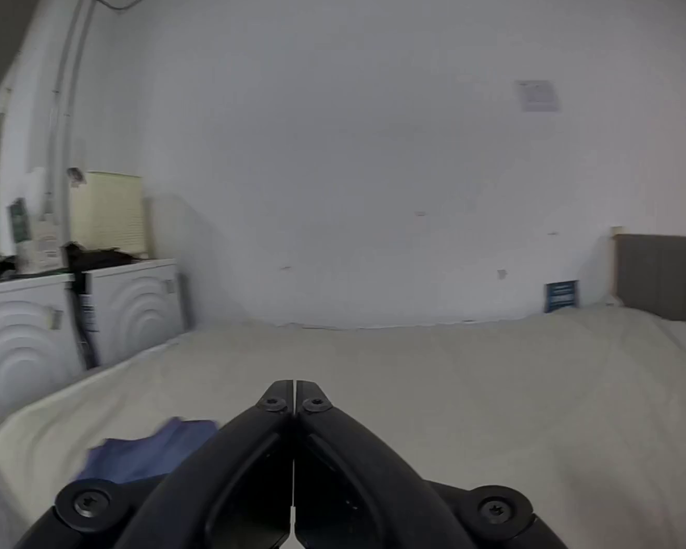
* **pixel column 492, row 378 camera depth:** 26 in
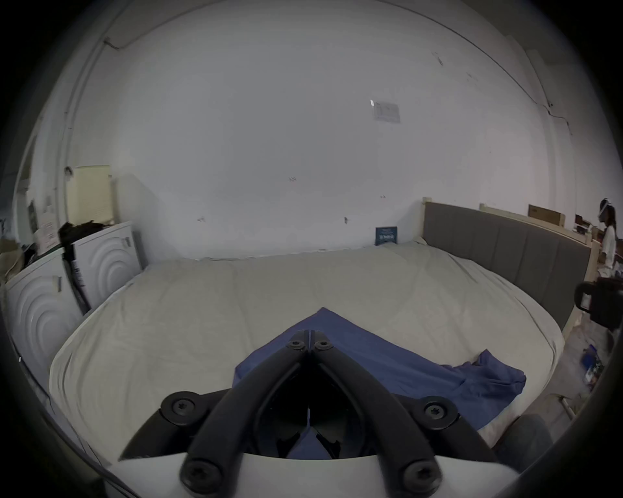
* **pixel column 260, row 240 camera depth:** 46 in
